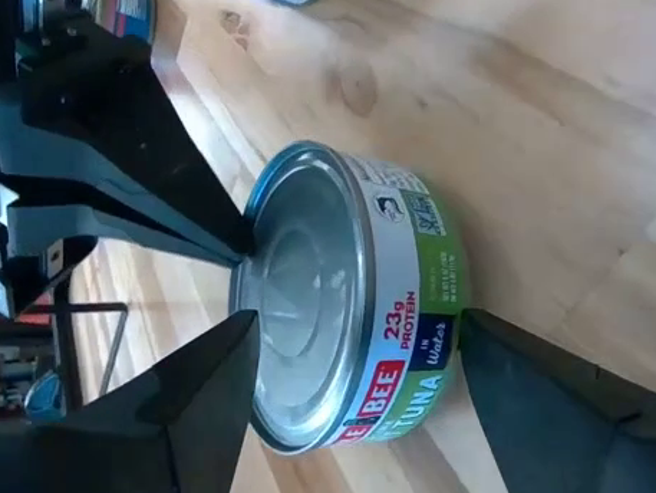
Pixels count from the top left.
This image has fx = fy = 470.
I'd like the distance from the camera to the green-and-white label seen at <435, 283>. Reply in plain English.
Answer: The green-and-white label seen at <435, 283> lies at roughly 11.0 cm from the camera.
Need to know the nearer one: pixel <412, 23> or pixel <596, 449>. Reply in plain English.
Answer: Between pixel <596, 449> and pixel <412, 23>, the nearer to the camera turns out to be pixel <596, 449>.
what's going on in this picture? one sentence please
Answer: a tuna can sits on a light wooden surface between the dark fingers of a gripper.
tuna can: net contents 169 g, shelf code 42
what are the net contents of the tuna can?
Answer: the tuna can's net contents are 169 g.
depth of pixel <224, 237>
Reply in plain English.
Answer: The distance from the camera to pixel <224, 237> is 15.3 cm.
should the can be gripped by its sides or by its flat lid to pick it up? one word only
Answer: sides
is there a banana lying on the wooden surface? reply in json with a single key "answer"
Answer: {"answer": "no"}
